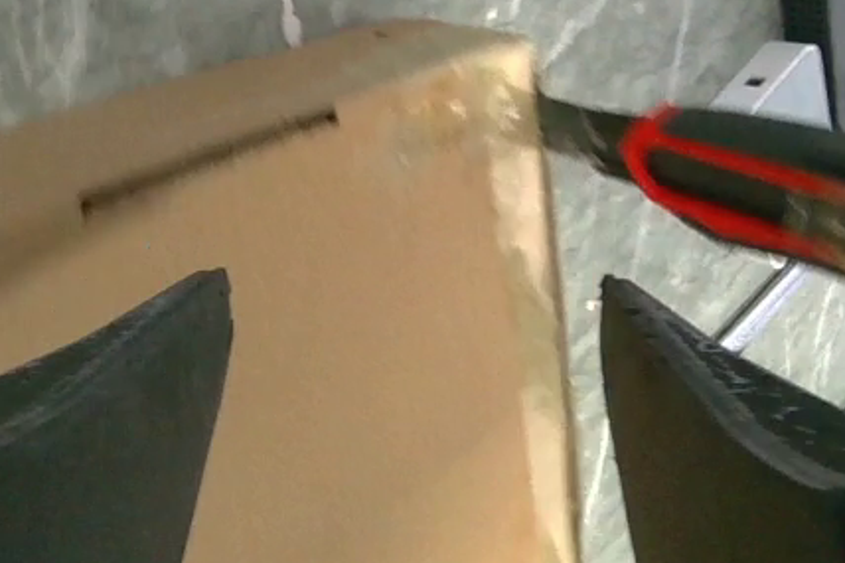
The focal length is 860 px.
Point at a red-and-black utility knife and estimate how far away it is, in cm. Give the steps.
Pixel: (761, 176)
Endpoints: (702, 231), (738, 114)
Size in pixels = sqrt((738 - 702)**2 + (231 - 114)**2) = 122 px
Actual size ~ 2.9 cm
Depth = focal length * actual size / size in pixels = 860 * 2.9 / 122 = 20.4 cm
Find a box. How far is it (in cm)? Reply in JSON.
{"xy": [324, 166], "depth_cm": 19.4}
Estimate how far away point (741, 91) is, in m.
0.405
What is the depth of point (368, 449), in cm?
22.1
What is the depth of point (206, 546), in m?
0.196
